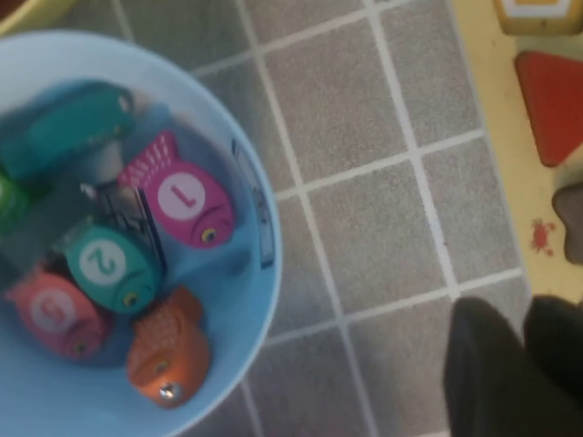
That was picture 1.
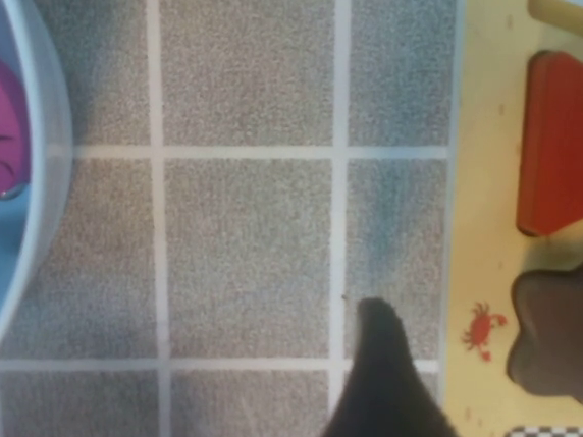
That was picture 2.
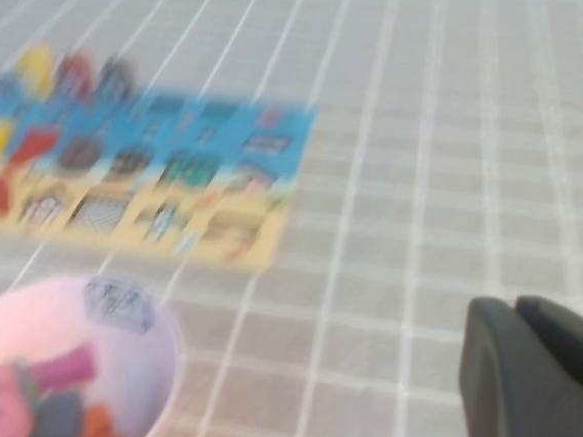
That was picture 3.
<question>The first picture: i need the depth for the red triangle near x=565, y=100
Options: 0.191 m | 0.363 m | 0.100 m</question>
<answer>0.191 m</answer>
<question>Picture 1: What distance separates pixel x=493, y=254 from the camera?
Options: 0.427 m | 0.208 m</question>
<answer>0.208 m</answer>
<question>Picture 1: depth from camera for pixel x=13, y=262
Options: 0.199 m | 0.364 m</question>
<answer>0.199 m</answer>
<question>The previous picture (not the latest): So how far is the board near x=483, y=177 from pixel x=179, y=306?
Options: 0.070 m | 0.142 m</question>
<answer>0.070 m</answer>
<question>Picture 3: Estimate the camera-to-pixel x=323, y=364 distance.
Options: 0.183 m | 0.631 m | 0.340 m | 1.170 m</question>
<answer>0.340 m</answer>
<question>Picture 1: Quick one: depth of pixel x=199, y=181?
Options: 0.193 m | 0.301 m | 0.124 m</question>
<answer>0.193 m</answer>
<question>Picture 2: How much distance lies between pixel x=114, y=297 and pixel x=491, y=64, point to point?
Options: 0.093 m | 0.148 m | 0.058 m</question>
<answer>0.093 m</answer>
